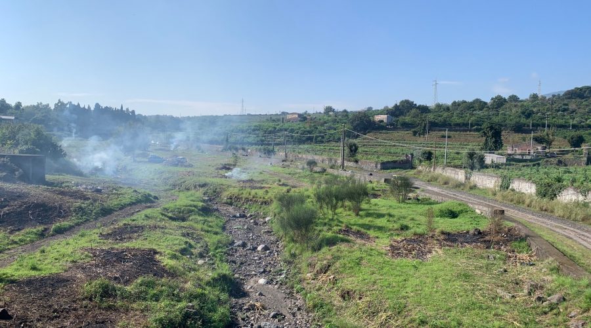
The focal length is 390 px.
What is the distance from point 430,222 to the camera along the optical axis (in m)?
17.7

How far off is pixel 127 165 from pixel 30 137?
39.4ft

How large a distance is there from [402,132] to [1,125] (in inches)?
2537

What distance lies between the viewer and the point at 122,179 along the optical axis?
131ft

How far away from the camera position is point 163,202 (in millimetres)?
29438

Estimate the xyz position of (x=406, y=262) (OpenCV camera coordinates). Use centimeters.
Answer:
(383, 340, 1356)

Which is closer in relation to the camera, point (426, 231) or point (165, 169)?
point (426, 231)

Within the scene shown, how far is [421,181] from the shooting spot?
1454 inches

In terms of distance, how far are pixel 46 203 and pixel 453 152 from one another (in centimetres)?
5084

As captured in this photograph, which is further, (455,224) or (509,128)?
(509,128)

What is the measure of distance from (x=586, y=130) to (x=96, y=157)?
73111mm

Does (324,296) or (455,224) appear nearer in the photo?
(324,296)

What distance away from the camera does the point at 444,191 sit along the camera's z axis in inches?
1196

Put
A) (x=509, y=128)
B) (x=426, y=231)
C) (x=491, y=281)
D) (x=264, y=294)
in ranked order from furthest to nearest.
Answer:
1. (x=509, y=128)
2. (x=426, y=231)
3. (x=264, y=294)
4. (x=491, y=281)

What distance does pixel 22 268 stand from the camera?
12602mm

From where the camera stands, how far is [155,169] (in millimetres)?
47062

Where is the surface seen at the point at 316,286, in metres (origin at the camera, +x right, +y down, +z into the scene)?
(0.76, 4.37, 14.07)

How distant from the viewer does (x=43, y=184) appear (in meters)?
30.4

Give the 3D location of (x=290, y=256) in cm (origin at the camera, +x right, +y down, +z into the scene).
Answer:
(-22, 411, 1756)

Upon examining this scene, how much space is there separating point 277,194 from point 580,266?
18296 millimetres

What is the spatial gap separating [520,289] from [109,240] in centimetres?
1575

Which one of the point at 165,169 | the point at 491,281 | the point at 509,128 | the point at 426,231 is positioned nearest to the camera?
the point at 491,281

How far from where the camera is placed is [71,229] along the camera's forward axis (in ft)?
63.8
